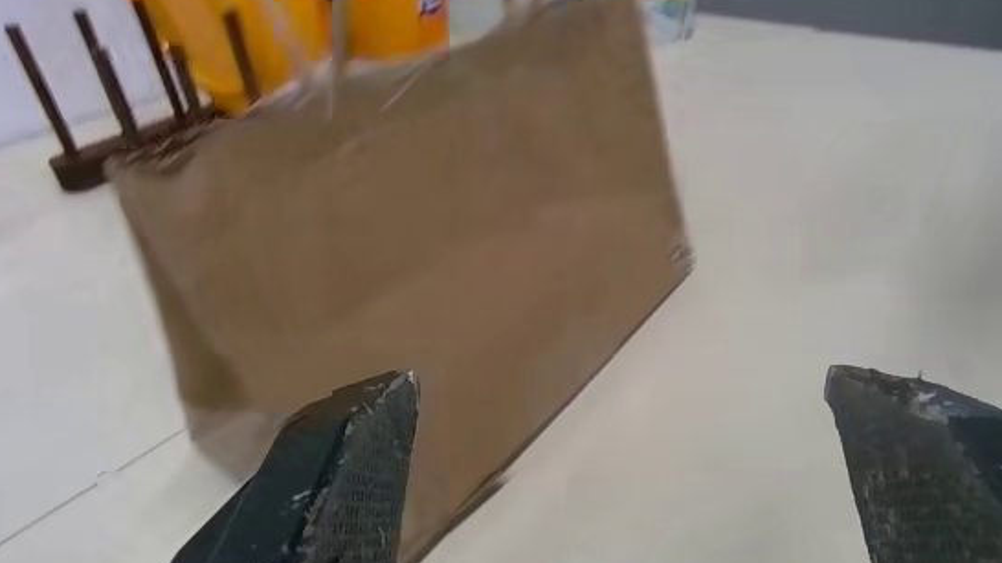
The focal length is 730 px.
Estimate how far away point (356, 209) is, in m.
0.202
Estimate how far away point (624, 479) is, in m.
0.231
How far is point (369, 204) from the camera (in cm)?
20.5
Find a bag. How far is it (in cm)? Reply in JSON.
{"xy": [421, 215], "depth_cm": 21.8}
